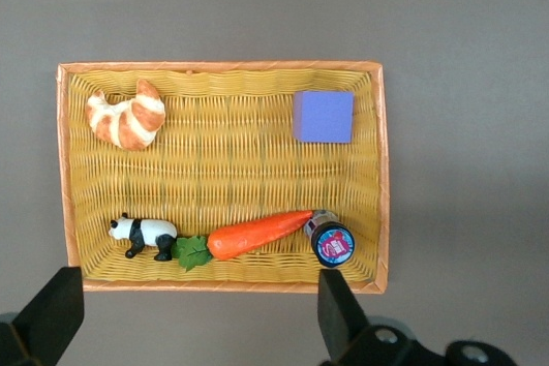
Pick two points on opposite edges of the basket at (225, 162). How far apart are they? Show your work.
True size: about 39.3 cm
Edge pixels: (61, 177), (388, 177)
Size in the image = 388 - 61 = 327 px
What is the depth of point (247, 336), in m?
0.557
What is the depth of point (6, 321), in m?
0.114
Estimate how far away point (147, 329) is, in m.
0.560
